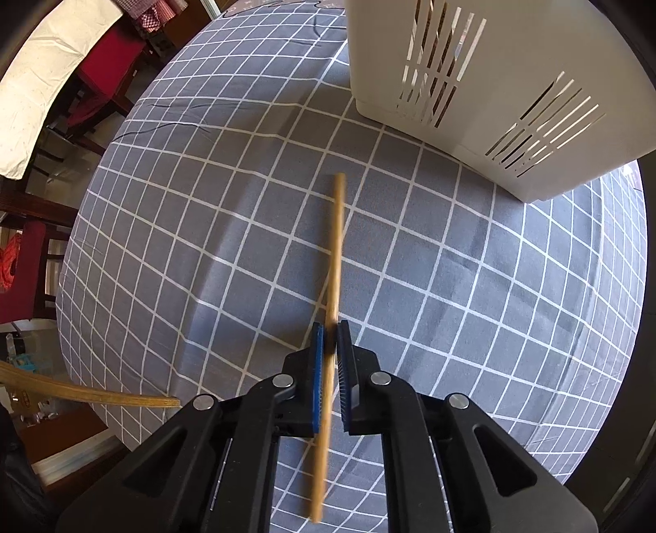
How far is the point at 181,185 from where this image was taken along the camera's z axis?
5.78 inches

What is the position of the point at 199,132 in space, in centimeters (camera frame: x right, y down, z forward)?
(-9.3, -10.2, 14.9)

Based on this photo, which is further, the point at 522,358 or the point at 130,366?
the point at 130,366

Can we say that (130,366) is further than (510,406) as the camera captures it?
Yes

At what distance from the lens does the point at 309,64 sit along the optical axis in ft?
0.471

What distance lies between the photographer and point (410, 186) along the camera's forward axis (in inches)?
5.15

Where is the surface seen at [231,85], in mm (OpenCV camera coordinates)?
(-74, -146, 150)

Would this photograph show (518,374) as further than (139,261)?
No

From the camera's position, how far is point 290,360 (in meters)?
0.096

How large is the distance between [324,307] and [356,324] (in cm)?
1.9

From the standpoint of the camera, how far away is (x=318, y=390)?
8.2 centimetres

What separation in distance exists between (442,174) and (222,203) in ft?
0.437

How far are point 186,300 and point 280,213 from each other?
0.263 feet

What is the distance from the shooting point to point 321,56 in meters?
0.143

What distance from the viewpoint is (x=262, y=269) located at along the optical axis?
13.6 cm

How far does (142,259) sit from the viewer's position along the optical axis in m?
0.147

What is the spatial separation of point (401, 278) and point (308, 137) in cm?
10.0

